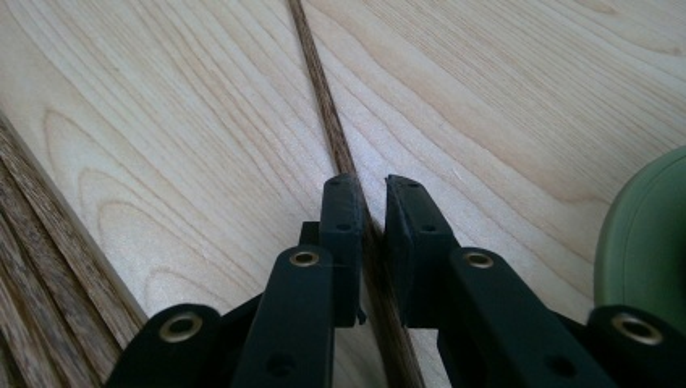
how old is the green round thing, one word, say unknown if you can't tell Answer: Unknown
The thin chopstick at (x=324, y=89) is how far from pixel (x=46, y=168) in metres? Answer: 0.099 metres.
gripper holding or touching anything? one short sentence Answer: A thin brown stick is between the open jaws, but it doesn't look clamped and I can't tell if they touch it.
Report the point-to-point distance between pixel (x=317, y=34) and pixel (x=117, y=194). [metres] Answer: 0.100 metres.
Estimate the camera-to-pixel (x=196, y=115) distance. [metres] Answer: 0.129 metres.
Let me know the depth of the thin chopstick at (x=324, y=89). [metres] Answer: 0.137 metres.
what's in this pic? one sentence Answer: A black two-jaw gripper is over a light wood-grain surface with a thin brown stick between its jaws, dark brown wood-grain strips at the left and part of a green round object at the right.
